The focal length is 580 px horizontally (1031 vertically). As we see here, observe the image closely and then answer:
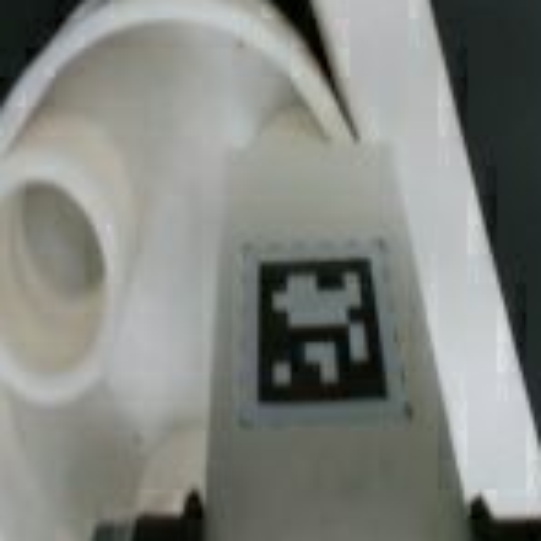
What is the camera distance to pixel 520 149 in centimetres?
16.4

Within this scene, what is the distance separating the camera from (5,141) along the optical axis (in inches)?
4.75

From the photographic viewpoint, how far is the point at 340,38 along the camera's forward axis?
12.1 cm

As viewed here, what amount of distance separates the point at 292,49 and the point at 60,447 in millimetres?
85

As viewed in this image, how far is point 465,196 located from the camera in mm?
133

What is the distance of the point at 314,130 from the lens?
13.2 cm

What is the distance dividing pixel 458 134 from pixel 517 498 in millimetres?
63

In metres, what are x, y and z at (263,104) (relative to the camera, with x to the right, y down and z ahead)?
(-0.002, -0.023, 0.142)

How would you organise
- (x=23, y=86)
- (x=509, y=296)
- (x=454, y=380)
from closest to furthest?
(x=23, y=86), (x=454, y=380), (x=509, y=296)

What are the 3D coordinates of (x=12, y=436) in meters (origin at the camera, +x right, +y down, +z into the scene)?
(-0.064, 0.023, 0.149)

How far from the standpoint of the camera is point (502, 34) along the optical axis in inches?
6.13

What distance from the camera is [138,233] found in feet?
0.48

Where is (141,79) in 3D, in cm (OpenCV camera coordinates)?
(-3.0, -2.6, 13.9)

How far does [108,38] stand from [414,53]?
69 mm

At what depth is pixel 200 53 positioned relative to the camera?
138 millimetres

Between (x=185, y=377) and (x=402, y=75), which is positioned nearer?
(x=402, y=75)

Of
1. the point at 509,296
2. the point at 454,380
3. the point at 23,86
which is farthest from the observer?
the point at 509,296

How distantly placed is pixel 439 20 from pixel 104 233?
9.1 centimetres

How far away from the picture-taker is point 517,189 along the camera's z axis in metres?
0.17

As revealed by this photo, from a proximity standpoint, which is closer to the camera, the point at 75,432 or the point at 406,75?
the point at 406,75

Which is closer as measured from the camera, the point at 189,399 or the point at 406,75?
the point at 406,75

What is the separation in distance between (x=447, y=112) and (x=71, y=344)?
9.1 cm

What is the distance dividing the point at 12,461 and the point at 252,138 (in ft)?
0.24
